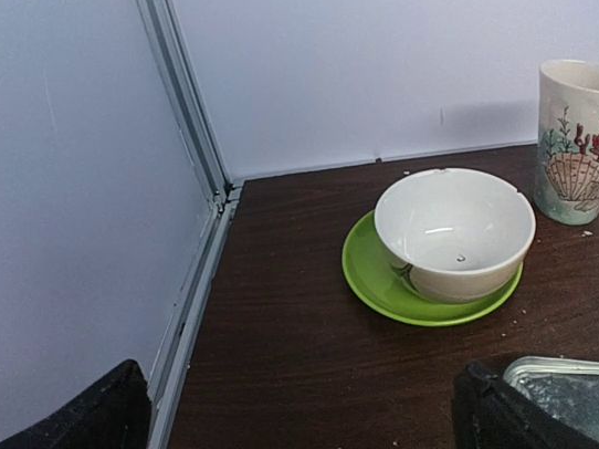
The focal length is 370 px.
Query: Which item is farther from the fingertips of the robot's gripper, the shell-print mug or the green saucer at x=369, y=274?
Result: The shell-print mug.
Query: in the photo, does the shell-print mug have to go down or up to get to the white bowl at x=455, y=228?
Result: Down.
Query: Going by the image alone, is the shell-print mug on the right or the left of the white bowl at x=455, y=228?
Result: Right.
